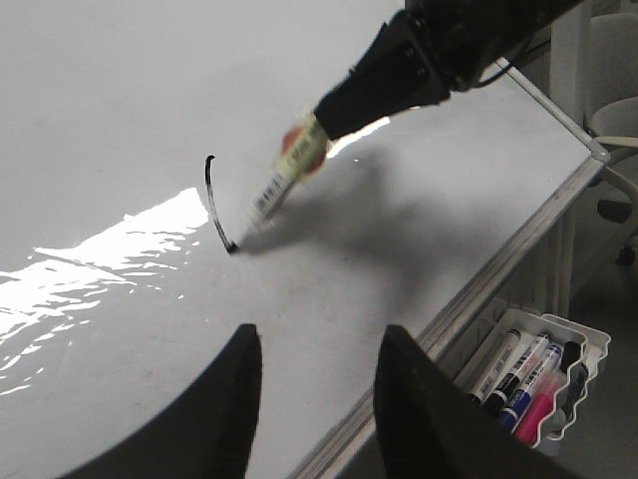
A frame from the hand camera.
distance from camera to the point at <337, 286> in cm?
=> It's 31.3 centimetres away.
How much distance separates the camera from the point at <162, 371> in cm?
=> Around 24.5 centimetres.
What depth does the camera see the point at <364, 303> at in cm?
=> The point at <364, 303> sits about 31.4 centimetres away.
